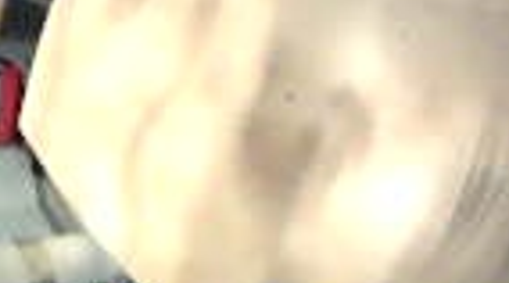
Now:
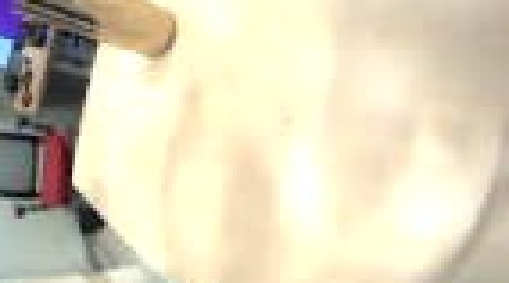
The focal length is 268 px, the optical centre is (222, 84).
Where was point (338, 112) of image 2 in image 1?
[358, 95]
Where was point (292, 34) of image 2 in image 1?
out of view
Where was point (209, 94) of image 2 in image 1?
[188, 43]
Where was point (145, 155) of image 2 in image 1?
[99, 107]
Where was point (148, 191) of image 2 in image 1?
[99, 151]
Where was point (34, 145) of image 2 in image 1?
out of view
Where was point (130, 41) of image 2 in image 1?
out of view
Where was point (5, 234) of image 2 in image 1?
out of view
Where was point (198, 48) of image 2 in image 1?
out of view
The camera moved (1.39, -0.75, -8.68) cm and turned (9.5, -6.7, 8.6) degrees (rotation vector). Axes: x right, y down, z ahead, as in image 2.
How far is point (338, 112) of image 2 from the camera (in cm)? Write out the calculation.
Match in image 1: (358, 95)
Lens distortion: too large to triangulate
Depth by eye ≈ 28.3 cm
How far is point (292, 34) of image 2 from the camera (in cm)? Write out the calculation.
Match in image 1: out of view, so can't triangulate
Depth by eye ≈ 34.3 cm
